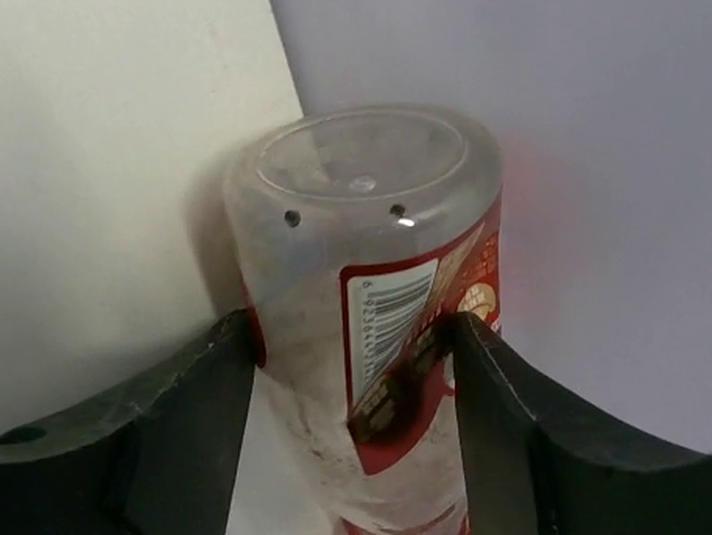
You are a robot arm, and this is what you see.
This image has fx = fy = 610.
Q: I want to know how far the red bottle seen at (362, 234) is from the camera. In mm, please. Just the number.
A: 107
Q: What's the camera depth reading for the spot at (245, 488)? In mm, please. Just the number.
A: 109
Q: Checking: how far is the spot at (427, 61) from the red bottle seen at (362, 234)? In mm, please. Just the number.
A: 43
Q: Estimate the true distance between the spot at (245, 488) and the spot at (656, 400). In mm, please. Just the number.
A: 97
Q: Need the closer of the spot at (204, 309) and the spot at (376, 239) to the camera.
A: spot at (376, 239)
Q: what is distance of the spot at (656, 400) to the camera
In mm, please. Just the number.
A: 143
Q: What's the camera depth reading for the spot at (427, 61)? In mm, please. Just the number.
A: 125
